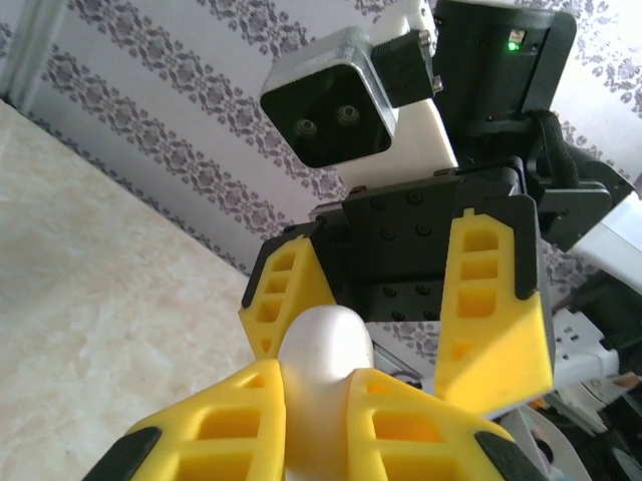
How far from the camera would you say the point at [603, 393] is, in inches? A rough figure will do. 48 inches
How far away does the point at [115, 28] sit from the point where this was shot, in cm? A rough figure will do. 64 centimeters
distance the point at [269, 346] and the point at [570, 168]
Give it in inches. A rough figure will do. 8 inches
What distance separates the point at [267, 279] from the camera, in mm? 163 millimeters
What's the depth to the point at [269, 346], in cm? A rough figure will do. 14 centimeters
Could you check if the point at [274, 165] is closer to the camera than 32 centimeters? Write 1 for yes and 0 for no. 0
